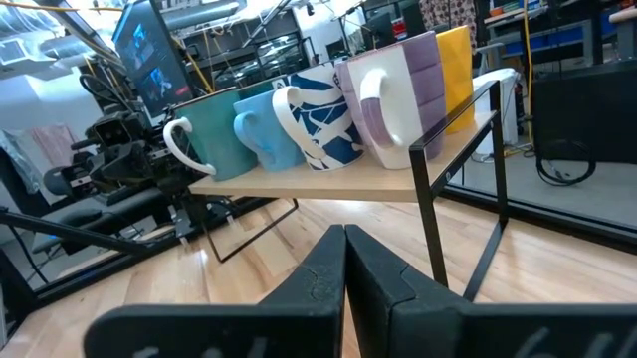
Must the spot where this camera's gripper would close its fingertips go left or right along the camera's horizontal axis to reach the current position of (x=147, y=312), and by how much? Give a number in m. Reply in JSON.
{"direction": "left", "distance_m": 0.029}

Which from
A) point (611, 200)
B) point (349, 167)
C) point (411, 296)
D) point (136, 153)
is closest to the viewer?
point (411, 296)

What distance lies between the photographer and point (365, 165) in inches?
13.12

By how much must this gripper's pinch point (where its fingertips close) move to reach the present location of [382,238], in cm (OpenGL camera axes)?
(8.5, -6.4, -36.0)

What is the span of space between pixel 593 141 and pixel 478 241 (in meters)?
1.941

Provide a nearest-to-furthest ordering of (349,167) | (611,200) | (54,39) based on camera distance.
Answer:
1. (349,167)
2. (611,200)
3. (54,39)

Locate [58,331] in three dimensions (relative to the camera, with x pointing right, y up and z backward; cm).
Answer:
(-41.8, -24.3, -51.6)

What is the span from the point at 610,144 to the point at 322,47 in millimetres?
3268

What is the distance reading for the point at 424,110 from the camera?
0.846ft

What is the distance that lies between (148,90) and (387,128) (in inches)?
52.23

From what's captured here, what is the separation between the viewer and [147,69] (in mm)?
1217

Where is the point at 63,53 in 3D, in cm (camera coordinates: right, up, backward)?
(-276.4, 140.4, -347.5)

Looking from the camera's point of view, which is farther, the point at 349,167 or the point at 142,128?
the point at 142,128

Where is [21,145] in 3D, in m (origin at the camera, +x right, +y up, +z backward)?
(-3.240, 0.397, -3.499)

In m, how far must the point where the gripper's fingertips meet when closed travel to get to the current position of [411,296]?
0.050

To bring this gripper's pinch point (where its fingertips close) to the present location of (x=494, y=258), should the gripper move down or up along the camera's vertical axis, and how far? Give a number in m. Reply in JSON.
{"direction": "down", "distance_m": 0.067}

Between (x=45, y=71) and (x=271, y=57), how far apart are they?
2.482 metres

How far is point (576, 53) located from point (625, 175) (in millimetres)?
906

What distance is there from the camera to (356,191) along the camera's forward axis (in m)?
0.284

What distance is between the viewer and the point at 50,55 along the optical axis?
11.257 ft

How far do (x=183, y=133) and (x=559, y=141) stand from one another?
2142 millimetres

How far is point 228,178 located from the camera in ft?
1.557

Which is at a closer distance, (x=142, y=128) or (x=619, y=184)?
(x=142, y=128)

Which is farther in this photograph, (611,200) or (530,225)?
(611,200)

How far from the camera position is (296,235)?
567 mm

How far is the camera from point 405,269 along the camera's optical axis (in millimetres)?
72

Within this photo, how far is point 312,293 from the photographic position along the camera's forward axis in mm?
61
